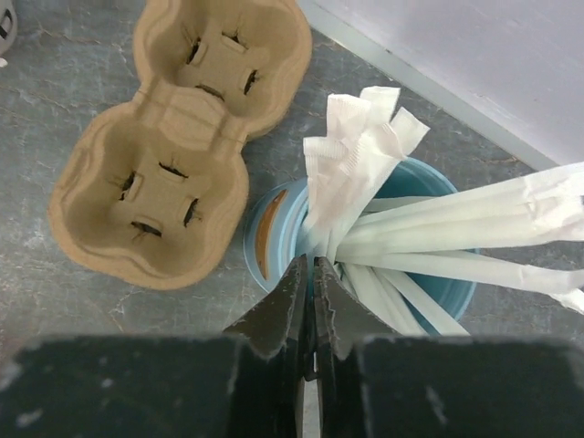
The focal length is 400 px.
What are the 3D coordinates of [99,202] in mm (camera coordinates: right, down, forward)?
(-122, -11, 257)

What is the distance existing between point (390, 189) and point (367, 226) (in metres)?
0.026

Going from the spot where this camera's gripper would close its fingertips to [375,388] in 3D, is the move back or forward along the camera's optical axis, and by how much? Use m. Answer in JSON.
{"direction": "back", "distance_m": 0.117}

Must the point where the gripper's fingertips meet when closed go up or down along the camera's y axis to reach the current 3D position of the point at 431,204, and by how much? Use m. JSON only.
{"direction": "up", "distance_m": 0.025}

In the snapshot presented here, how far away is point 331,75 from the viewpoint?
1.169 ft

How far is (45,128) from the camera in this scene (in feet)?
0.971

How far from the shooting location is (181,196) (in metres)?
0.290

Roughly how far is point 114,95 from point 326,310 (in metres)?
0.283

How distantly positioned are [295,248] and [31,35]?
26.1cm

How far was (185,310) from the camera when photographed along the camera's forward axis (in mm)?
320

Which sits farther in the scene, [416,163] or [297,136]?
[297,136]

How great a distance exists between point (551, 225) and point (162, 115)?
22.2cm

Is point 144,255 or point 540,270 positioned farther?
point 144,255

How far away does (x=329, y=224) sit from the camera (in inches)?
6.47

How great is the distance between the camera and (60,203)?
0.234 meters

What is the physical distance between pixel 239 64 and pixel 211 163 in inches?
3.36

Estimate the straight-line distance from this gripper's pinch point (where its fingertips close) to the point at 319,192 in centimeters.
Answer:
2.8

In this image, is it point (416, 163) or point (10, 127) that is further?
point (10, 127)

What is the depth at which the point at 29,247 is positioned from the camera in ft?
0.961

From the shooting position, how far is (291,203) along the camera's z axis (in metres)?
0.209

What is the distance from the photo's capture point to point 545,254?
16.43 inches

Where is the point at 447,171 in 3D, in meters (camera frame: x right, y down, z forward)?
(0.157, -0.048, 0.387)

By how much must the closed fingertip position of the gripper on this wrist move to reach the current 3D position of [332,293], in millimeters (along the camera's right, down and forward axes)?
(4, 2, -46)

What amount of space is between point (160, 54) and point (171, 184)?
0.087 metres

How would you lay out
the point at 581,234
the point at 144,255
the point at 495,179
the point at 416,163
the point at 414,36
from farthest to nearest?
the point at 495,179, the point at 414,36, the point at 144,255, the point at 416,163, the point at 581,234

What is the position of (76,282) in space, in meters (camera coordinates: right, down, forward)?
(-0.159, 0.047, 0.300)

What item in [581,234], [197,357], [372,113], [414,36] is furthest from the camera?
[414,36]
